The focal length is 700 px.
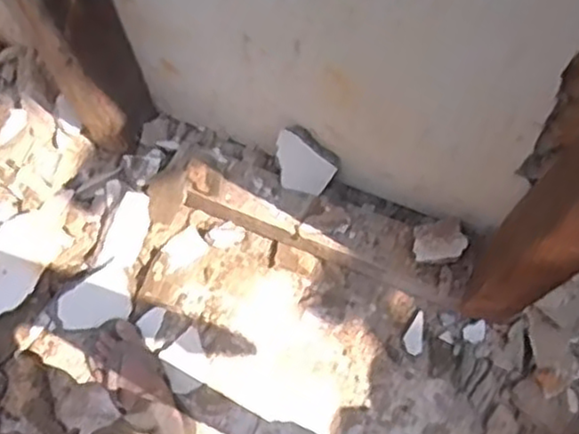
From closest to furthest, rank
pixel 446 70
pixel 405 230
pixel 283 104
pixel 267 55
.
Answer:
pixel 446 70 < pixel 267 55 < pixel 283 104 < pixel 405 230

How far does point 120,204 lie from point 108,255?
3.80 inches

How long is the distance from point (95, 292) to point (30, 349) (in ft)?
0.507

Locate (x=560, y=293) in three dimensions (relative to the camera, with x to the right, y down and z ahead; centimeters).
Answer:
(44.5, 12.5, 115.7)

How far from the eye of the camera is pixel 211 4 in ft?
3.119

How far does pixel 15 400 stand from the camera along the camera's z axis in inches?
48.72

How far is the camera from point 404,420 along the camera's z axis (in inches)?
48.61

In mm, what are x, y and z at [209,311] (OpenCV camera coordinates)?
(-148, 175, 1301)

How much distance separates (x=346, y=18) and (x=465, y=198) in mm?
446

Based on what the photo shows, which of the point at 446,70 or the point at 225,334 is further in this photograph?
the point at 225,334

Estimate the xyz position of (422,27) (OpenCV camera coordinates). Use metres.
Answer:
(0.155, -0.221, 0.821)

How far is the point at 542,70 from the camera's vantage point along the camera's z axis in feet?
2.619

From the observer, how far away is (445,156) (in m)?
1.075

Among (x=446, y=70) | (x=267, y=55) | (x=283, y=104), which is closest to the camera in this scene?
(x=446, y=70)

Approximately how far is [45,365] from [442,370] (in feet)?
2.322

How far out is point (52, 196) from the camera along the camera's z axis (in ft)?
4.233

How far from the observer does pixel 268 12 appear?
906 millimetres

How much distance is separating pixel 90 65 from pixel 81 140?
29.6 cm

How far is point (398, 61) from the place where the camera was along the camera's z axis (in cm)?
90.0

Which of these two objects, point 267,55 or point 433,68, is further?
point 267,55

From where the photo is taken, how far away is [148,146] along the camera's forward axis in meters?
1.331

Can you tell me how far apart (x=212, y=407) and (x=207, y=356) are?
91mm

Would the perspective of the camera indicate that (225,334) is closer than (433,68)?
No
